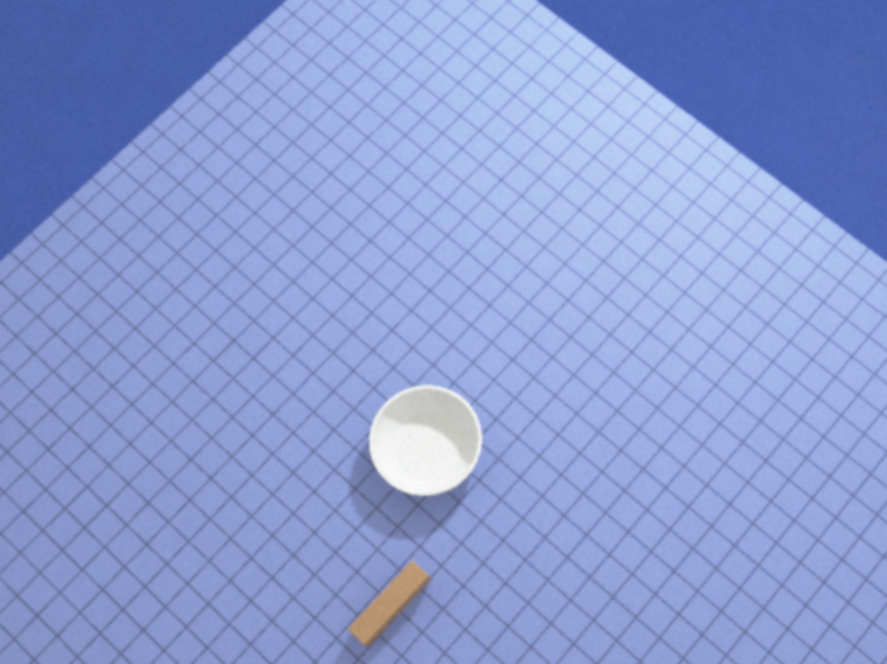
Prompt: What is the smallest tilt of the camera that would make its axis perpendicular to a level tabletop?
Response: about 19 deg

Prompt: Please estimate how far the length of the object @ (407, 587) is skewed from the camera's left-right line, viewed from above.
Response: about 46 deg

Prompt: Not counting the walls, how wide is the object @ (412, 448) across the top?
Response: about 8.3 centimeters

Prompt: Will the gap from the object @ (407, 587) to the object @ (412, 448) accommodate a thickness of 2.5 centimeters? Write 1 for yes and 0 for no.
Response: 1

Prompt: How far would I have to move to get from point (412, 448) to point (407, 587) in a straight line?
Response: about 11.4 centimeters

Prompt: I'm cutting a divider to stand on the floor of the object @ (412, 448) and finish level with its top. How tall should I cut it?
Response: about 2.5 centimeters

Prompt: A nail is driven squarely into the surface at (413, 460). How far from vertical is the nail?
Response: about 0 deg

